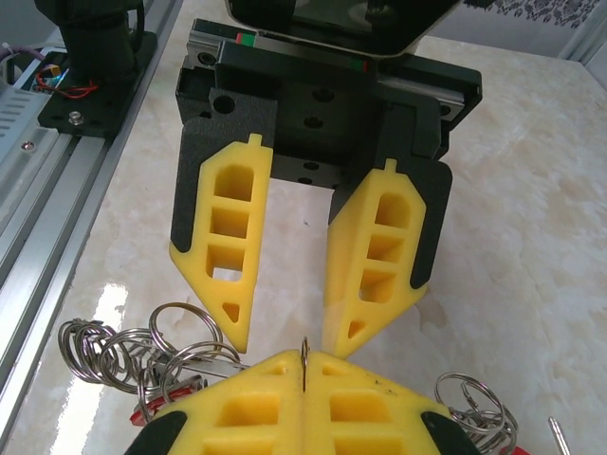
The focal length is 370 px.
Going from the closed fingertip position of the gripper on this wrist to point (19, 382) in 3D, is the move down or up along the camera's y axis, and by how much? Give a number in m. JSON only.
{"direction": "down", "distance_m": 0.057}

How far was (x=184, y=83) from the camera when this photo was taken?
0.13 meters

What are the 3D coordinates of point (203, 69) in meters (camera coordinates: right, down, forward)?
(-0.034, -0.055, 0.127)

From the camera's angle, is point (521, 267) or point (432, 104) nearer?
point (432, 104)

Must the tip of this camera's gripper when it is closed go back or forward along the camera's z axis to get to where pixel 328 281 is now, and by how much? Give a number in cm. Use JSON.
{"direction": "forward", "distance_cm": 4.8}

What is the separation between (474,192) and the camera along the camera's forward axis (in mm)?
407

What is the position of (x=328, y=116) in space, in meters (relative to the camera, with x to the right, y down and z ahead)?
(0.008, -0.039, 0.126)

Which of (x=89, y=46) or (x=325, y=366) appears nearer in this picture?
(x=325, y=366)

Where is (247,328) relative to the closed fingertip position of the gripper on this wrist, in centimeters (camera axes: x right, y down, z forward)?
(-1.7, -0.7, 1.6)

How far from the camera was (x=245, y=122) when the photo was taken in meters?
0.11

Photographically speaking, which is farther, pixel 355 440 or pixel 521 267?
pixel 521 267

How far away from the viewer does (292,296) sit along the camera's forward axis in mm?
294

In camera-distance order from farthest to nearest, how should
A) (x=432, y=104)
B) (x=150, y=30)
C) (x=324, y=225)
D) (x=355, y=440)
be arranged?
(x=150, y=30), (x=324, y=225), (x=432, y=104), (x=355, y=440)

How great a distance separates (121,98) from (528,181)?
466mm

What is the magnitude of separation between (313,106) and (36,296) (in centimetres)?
25.1

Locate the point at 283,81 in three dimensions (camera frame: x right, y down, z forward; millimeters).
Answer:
(-6, -46, 114)

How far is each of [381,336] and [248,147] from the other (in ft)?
0.72

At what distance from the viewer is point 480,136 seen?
47.7 centimetres

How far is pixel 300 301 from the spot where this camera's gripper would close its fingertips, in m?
0.20

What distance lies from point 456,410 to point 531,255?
7.45 inches

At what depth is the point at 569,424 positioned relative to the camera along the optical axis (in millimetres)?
270

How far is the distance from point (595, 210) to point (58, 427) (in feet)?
1.78

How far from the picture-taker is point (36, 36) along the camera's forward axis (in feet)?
1.47

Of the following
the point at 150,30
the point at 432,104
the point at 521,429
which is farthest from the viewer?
the point at 150,30

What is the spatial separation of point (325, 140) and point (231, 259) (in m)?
0.06

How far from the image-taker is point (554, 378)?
0.948 feet

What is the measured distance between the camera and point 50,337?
24.4 centimetres
